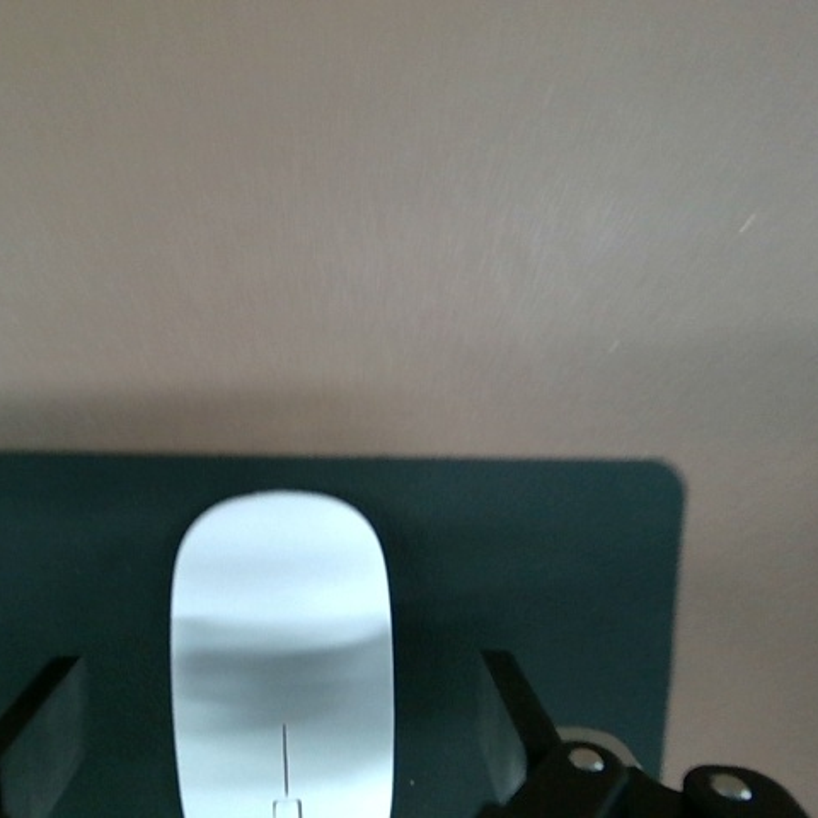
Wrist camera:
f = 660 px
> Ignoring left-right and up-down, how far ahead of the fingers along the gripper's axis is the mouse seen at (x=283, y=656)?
Approximately 0.8 centimeters.
